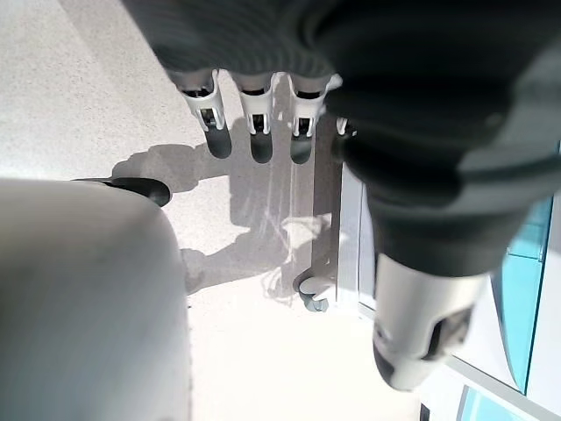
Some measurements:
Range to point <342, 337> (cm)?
89.6 cm
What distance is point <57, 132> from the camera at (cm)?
53.2 cm
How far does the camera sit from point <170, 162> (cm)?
62.2 cm
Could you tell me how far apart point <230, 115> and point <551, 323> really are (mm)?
683 mm
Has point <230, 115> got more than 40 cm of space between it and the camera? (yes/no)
yes
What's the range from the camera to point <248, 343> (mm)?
765 mm
